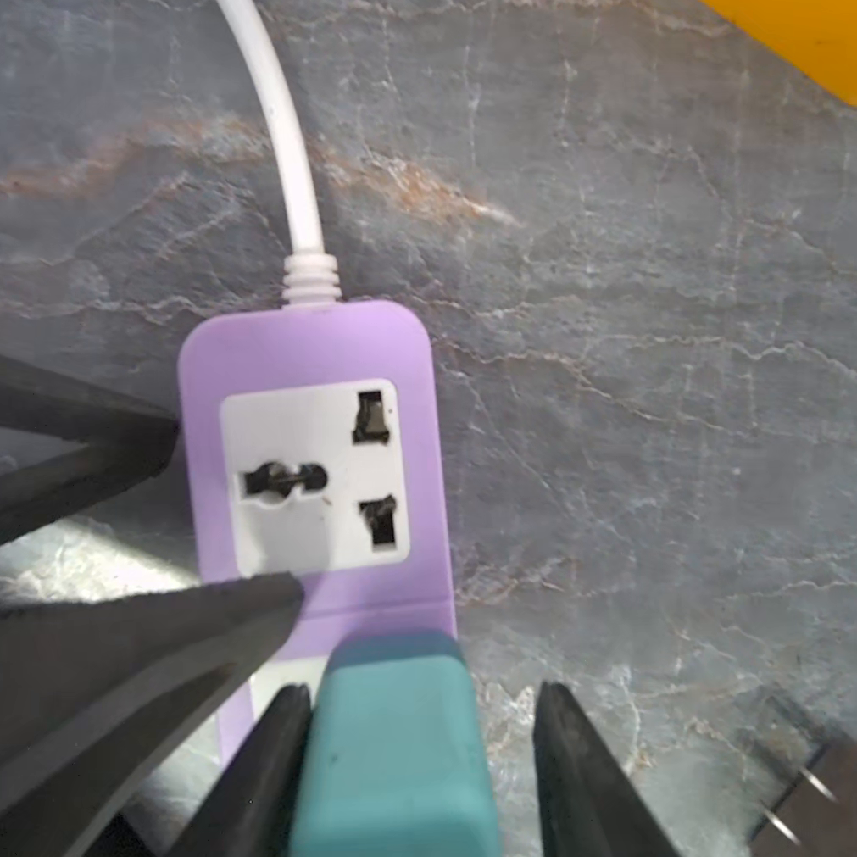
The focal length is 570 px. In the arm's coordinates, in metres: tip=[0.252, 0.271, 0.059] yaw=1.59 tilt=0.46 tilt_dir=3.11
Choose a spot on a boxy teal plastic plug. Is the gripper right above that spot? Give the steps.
Boxy teal plastic plug: at (397, 781)
Spot straight below the gripper: (415, 718)
Offset right in the image ≈ -0.003 m
Offset up in the image ≈ 0.006 m (measured in the arm's xy plane; from this camera angle, the point appears below the landing spot)
Image right, in the arm's axes = (cos(yaw), sin(yaw)) = (cos(1.59), sin(1.59)) = (-0.019, 1.000)
Image up, in the arm's axes = (-sin(yaw), cos(yaw)) = (-1.000, -0.019)
Move = offset right · image right + offset up · image up = -0.003 · (-0.019, 1.000) + 0.006 · (-1.000, -0.019) = (-0.006, -0.003) m
New position = tip + move = (0.252, 0.271) + (-0.006, -0.003) = (0.246, 0.268) m
Distance to move = √((-0.006)² + (-0.003)²) = 0.007 m
Lined up (within 0.02 m)? 0.007 < 0.02, so yes
